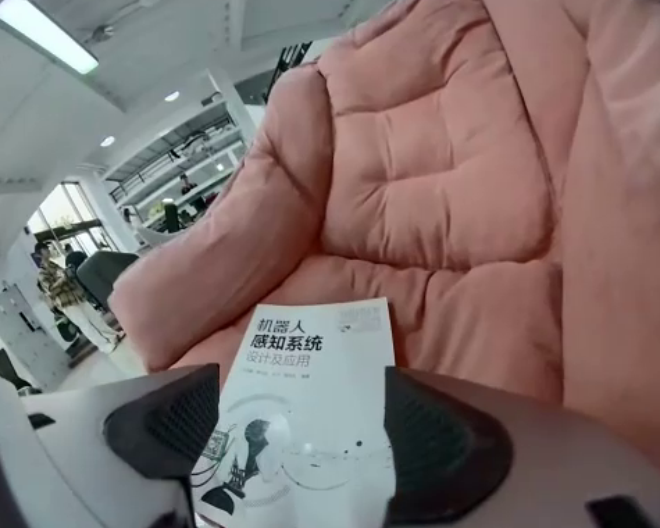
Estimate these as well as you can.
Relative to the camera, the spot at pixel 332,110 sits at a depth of 40 cm.
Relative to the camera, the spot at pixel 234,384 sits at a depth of 21 cm.
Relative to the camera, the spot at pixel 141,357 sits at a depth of 22 cm.
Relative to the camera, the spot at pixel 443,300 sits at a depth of 24 cm.
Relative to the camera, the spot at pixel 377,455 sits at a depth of 14 cm.
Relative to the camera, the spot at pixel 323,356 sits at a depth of 23 cm.
